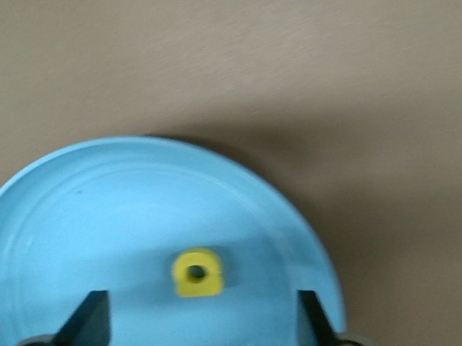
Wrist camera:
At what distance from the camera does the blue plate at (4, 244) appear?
The picture puts the blue plate at (4, 244) at a depth of 21 centimetres.

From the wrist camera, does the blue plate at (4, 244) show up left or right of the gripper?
The blue plate at (4, 244) is positioned to the gripper's left.

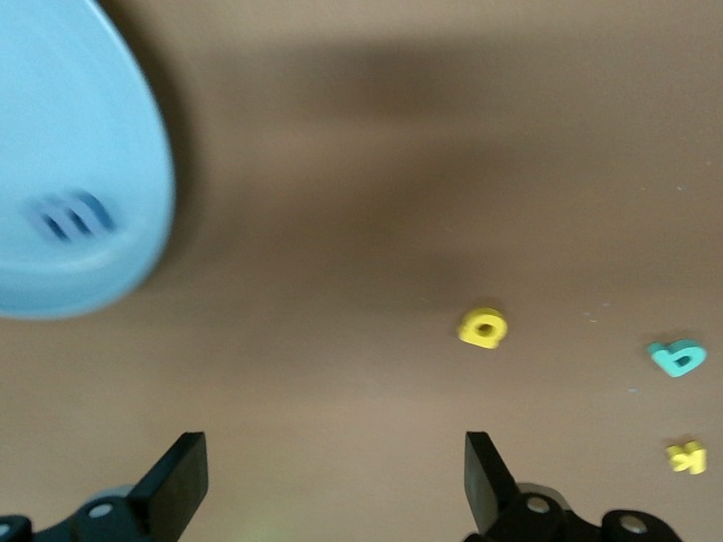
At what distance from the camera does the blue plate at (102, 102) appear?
The picture puts the blue plate at (102, 102) at a depth of 20 centimetres.

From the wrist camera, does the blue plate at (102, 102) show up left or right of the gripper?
The blue plate at (102, 102) is positioned to the gripper's left.

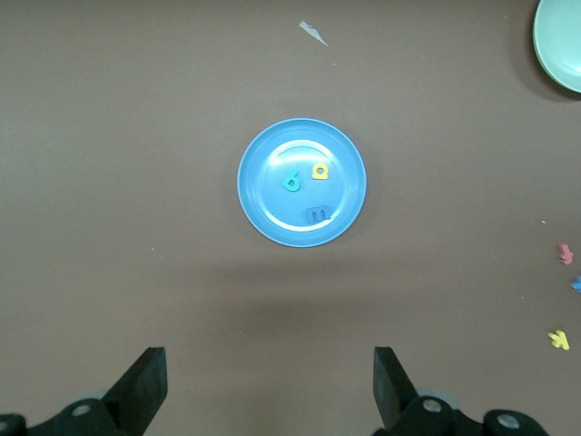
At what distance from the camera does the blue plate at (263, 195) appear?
The picture puts the blue plate at a depth of 56 centimetres.

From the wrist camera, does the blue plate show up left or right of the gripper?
The blue plate is positioned to the gripper's left.

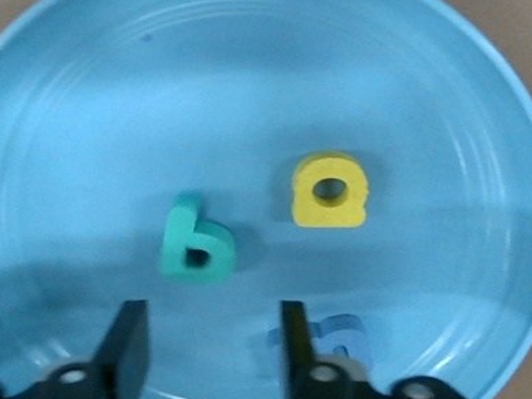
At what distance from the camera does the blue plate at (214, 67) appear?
The picture puts the blue plate at a depth of 17 centimetres.

